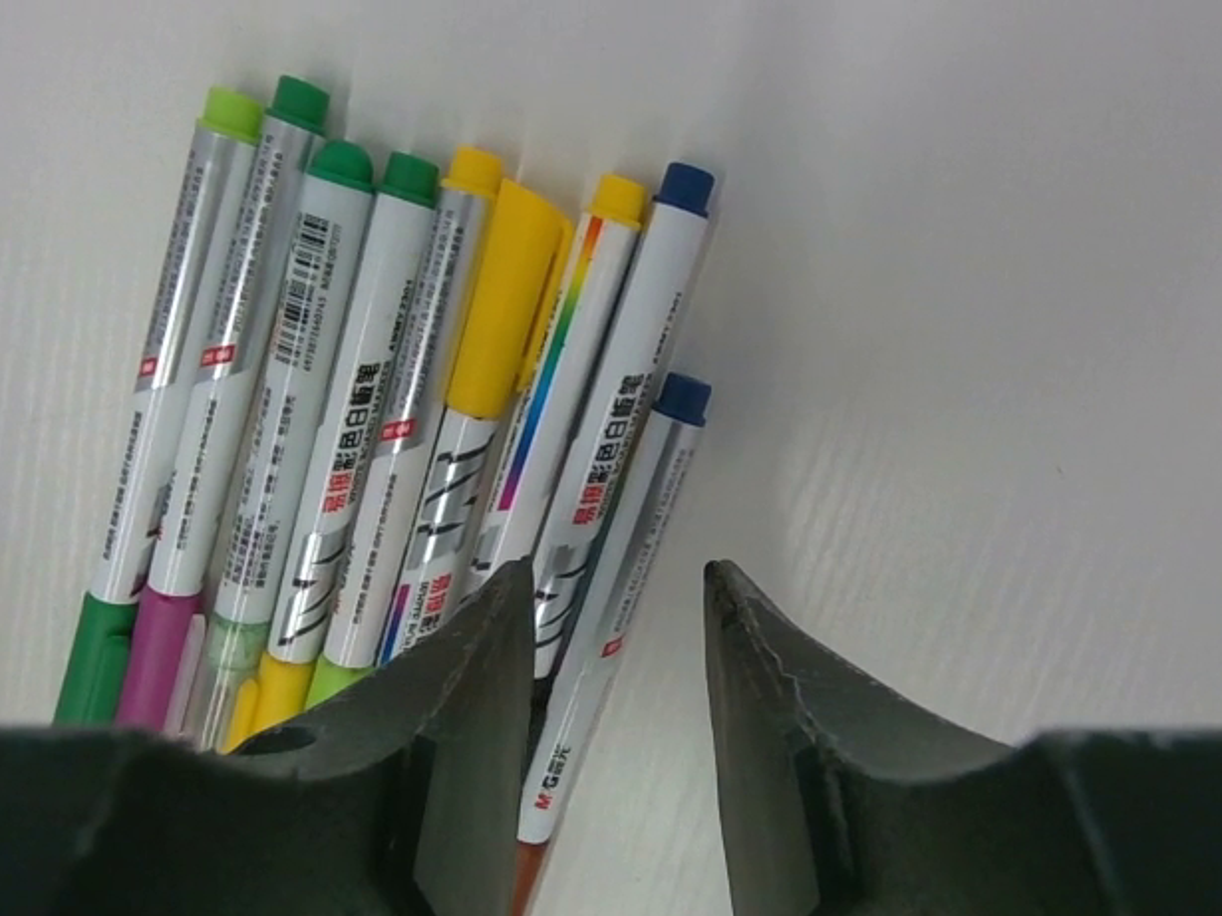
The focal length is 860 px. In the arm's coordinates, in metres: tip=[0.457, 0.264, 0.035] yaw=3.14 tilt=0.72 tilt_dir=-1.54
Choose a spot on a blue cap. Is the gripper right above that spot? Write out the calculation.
Blue cap: pixel (686, 183)
Going straight down, the gripper lands at: (622, 549)
Offset right in the picture ≈ 0.012 m
Offset up in the picture ≈ 0.068 m
Picture right, in the arm's axes = (cos(yaw), sin(yaw)) = (cos(3.14), sin(3.14)) = (-1.000, 0.002)
Picture up, in the arm's axes = (-sin(yaw), cos(yaw)) = (-0.002, -1.000)
Move = offset right × picture right + offset up × picture up = 0.012 × (-1.000, 0.002) + 0.068 × (-0.002, -1.000) = (-0.012, -0.068) m
Target = tip + move = (0.457, 0.264) + (-0.012, -0.068) = (0.445, 0.196) m
Distance to move = √((-0.012)² + (-0.068)²) = 0.069 m
Lined up (within 0.02 m)? 0.069 ≥ 0.02, so no
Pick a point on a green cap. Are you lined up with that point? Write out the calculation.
Green cap: pixel (301, 100)
Going straight down, the gripper lands at: (622, 549)
Offset right in the picture ≈ -0.057 m
Offset up in the picture ≈ 0.083 m
Picture right, in the arm's axes = (cos(yaw), sin(yaw)) = (cos(3.14), sin(3.14)) = (-1.000, 0.002)
Picture up, in the arm's axes = (-sin(yaw), cos(yaw)) = (-0.002, -1.000)
Move = offset right × picture right + offset up × picture up = -0.057 × (-1.000, 0.002) + 0.083 × (-0.002, -1.000) = (0.057, -0.083) m
Target = tip + move = (0.457, 0.264) + (0.057, -0.083) = (0.514, 0.181) m
Distance to move = √(0.057² + (-0.083)²) = 0.101 m
Lined up (within 0.02 m)? 0.101 ≥ 0.02, so no
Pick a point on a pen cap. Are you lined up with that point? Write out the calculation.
Pen cap: pixel (523, 229)
Going straight down, the gripper lands at: (622, 549)
Offset right in the picture ≈ -0.017 m
Offset up in the picture ≈ 0.060 m
Picture right, in the arm's axes = (cos(yaw), sin(yaw)) = (cos(3.14), sin(3.14)) = (-1.000, 0.002)
Picture up, in the arm's axes = (-sin(yaw), cos(yaw)) = (-0.002, -1.000)
Move = offset right × picture right + offset up × picture up = -0.017 × (-1.000, 0.002) + 0.060 × (-0.002, -1.000) = (0.017, -0.060) m
Target = tip + move = (0.457, 0.264) + (0.017, -0.060) = (0.474, 0.204) m
Distance to move = √(0.017² + (-0.060)²) = 0.062 m
Lined up (within 0.02 m)? 0.062 ≥ 0.02, so no
